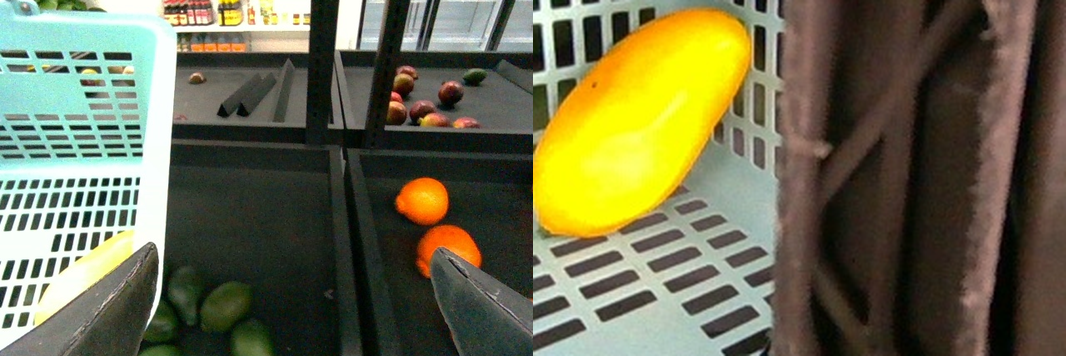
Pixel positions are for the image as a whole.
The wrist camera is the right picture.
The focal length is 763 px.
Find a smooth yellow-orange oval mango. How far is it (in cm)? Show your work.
Pixel: (640, 117)
Opposite edges: (560, 235), (711, 8)
Size in the image = √((711 - 560)² + (235 - 8)²) = 273 px
Actual size ≈ 10.8 cm
Distance from the camera = focal length × actual size / size in the image = 763 × 10.8 / 273 = 30.2 cm
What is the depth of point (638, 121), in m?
0.290
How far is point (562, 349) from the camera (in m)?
0.258
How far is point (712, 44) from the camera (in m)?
0.304
